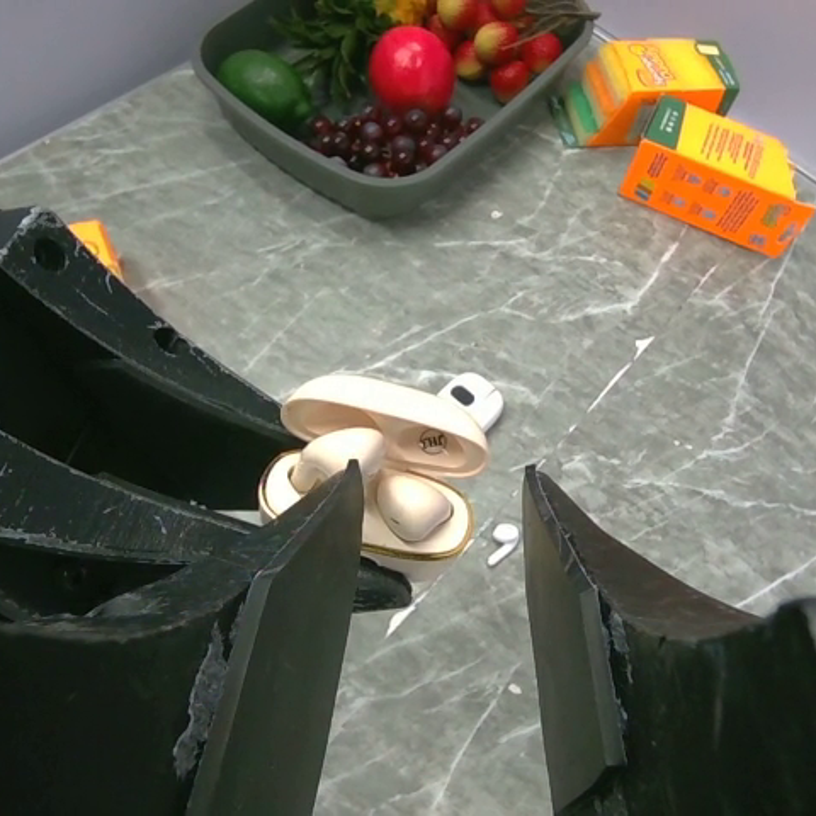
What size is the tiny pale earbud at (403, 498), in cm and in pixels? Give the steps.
Physical size ≈ 1.8 cm
Edges: (382, 477), (434, 529)
Size in the image = √((434 - 382)² + (529 - 477)²) = 74 px
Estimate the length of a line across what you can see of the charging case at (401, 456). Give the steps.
Physical size ≈ 5.1 cm
Edges: (352, 376), (460, 551)
Size in the image = √((460 - 352)² + (551 - 376)²) = 206 px
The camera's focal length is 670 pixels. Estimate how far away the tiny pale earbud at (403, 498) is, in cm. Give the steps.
Distance from the camera = focal length × physical size / size in the image = 670 × 1.8 / 74 = 16.3 cm
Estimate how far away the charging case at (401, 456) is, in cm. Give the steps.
Distance from the camera = focal length × physical size / size in the image = 670 × 5.1 / 206 = 16.6 cm
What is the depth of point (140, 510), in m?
0.15
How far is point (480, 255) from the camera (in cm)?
58.4
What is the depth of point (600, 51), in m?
0.64
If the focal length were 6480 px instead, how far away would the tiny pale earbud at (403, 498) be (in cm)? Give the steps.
Distance from the camera = focal length × physical size / size in the image = 6480 × 1.8 / 74 = 157.6 cm
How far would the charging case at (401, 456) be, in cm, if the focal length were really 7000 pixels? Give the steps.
Distance from the camera = focal length × physical size / size in the image = 7000 × 5.1 / 206 = 173.3 cm
